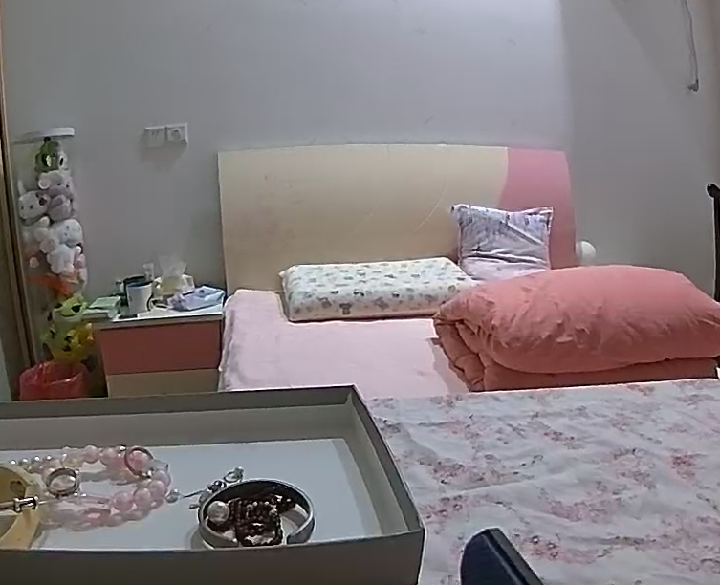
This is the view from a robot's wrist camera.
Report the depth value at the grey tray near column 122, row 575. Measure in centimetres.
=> 23.8
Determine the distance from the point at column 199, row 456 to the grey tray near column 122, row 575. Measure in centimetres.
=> 16.8
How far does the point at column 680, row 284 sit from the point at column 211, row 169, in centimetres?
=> 170.9
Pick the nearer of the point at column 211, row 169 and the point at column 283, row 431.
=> point at column 283, row 431
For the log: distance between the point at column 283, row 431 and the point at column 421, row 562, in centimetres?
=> 17.8
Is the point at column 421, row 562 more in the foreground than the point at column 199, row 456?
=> Yes
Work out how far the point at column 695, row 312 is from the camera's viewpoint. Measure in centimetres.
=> 124.0
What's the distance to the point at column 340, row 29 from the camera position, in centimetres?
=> 223.5
